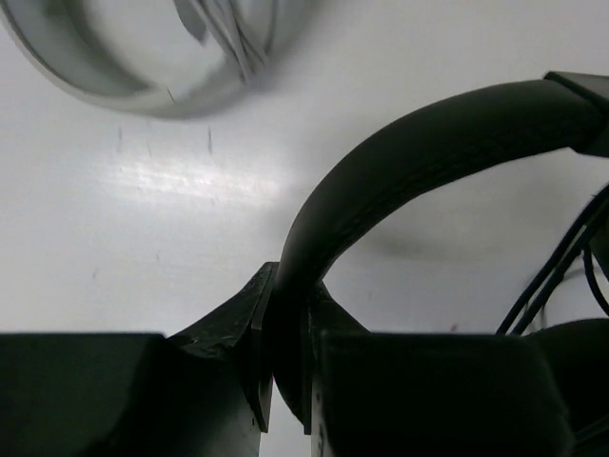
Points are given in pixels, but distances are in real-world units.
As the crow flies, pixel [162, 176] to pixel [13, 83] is 5 inches.
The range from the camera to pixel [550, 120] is 3 inches.
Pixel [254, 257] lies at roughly 11 inches from the camera.
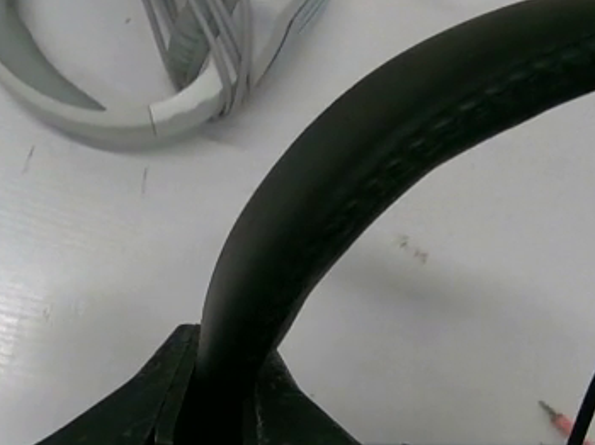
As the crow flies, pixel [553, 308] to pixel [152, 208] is 11 inches.
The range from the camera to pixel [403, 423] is 16 inches.
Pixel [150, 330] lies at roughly 15 inches from the camera.
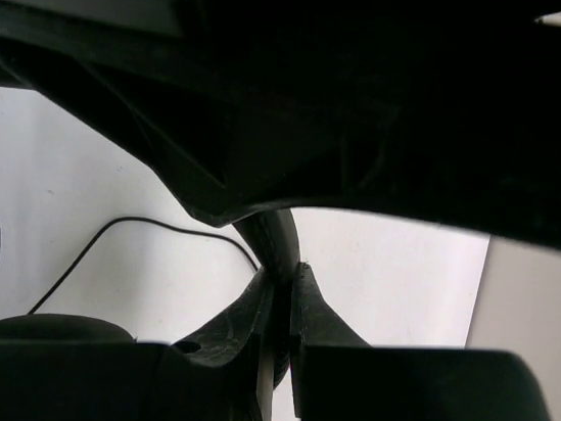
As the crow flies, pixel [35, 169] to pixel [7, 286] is 4 inches.
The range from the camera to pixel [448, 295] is 23 inches.
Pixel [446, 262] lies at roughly 22 inches from the camera.
